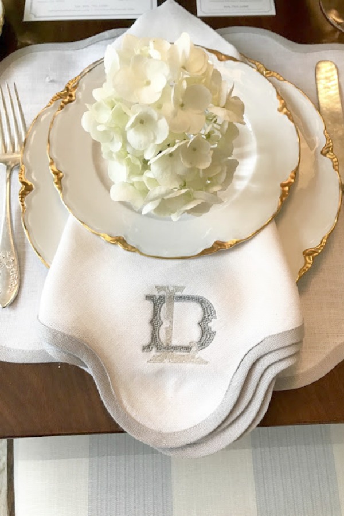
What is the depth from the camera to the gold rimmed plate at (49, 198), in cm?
44.8
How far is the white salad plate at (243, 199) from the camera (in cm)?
44.1
